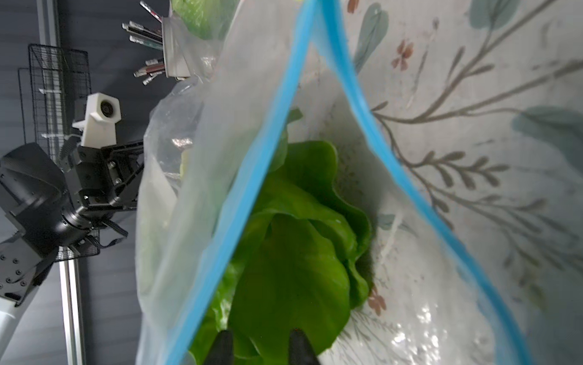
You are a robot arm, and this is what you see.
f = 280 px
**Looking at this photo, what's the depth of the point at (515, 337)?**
0.083 metres

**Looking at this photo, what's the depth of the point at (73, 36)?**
0.584 metres

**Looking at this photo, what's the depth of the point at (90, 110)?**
0.316 metres

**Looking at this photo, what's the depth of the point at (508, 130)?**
0.081 metres

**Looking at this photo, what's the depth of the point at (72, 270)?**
0.598 metres

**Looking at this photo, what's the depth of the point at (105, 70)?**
0.611 metres

